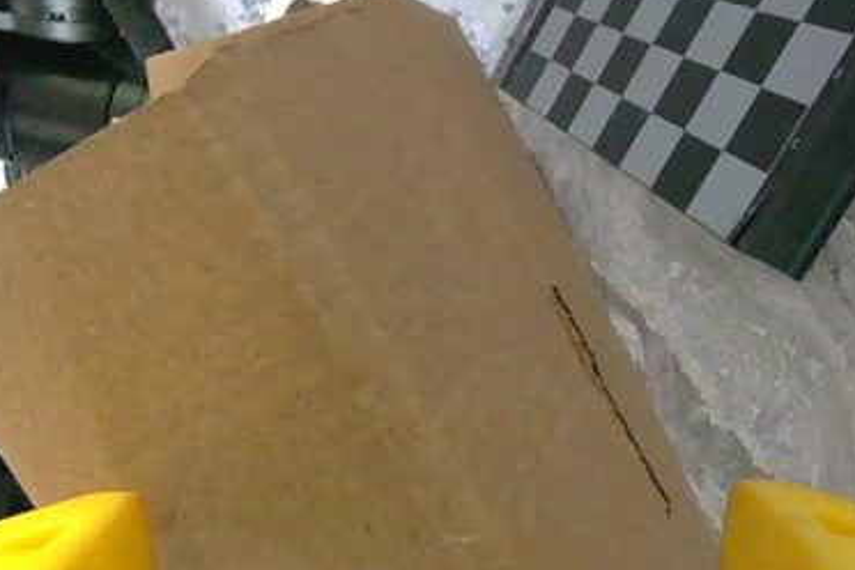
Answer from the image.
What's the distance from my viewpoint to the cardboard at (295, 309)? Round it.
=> 9 cm.
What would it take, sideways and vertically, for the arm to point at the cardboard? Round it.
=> Left by 1 cm; up by 2 cm.
